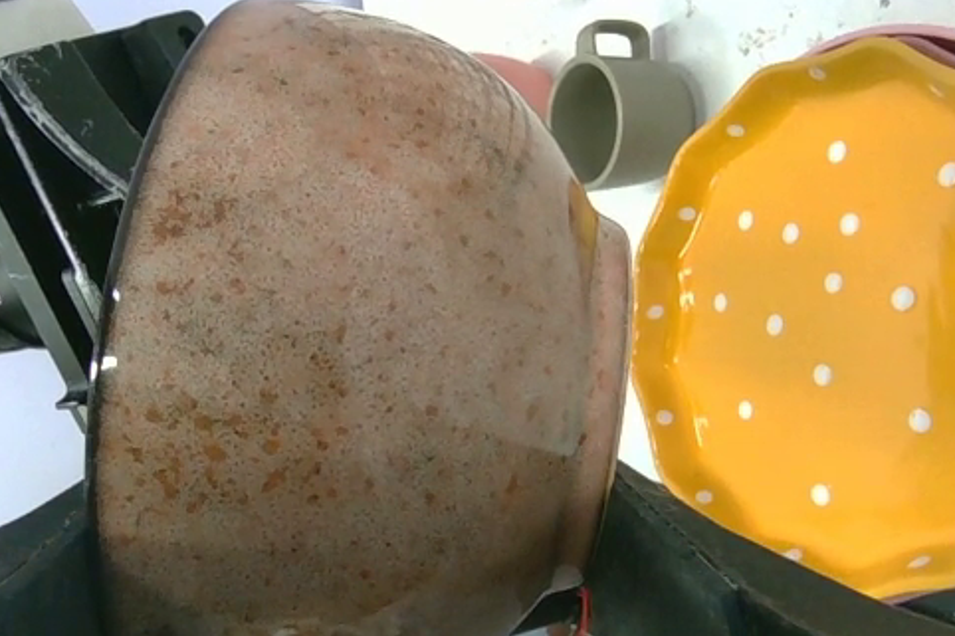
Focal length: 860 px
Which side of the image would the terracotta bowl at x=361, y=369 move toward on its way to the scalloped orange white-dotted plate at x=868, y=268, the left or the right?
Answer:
right
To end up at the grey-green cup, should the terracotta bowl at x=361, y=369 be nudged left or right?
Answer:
right
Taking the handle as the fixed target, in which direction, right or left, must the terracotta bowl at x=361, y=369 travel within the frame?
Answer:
right
